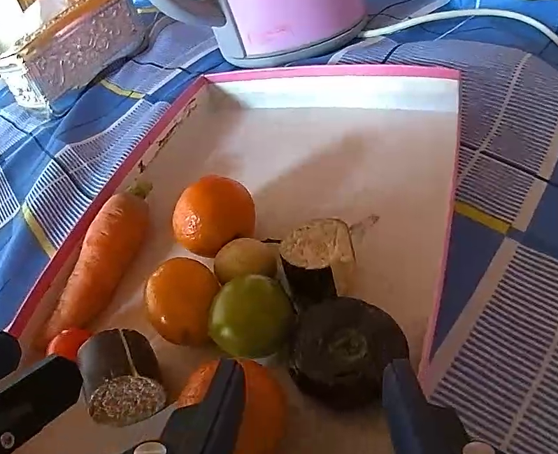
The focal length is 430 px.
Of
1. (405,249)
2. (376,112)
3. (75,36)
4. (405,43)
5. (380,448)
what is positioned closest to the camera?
(380,448)

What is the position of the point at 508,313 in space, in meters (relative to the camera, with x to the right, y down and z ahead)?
(0.094, 0.035, 0.158)

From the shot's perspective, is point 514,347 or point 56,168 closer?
point 514,347

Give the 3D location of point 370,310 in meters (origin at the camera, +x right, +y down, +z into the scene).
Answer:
(0.032, 0.029, 0.147)

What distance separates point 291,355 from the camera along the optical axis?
0.148 m

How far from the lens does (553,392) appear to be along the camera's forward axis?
0.427 ft

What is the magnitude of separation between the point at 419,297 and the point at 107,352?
0.413ft

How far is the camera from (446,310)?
0.165m

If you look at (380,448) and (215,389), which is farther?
(380,448)

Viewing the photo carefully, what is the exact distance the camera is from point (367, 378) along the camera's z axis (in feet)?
0.436

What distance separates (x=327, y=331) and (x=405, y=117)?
0.157 metres

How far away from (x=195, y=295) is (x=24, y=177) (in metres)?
0.301

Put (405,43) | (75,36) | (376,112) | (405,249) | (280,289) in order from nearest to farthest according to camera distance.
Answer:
1. (280,289)
2. (405,249)
3. (376,112)
4. (405,43)
5. (75,36)

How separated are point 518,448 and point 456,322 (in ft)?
0.190

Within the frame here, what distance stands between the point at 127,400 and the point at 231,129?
0.635 ft

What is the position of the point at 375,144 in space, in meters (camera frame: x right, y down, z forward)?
(0.054, -0.048, 0.239)

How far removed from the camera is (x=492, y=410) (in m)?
0.133

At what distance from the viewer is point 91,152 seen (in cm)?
33.9

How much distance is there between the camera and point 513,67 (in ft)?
0.784

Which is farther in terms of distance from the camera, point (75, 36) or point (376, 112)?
point (75, 36)

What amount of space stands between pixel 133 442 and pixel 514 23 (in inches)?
16.47

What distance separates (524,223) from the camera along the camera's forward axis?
0.606ft

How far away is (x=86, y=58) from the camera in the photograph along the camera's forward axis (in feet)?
1.440
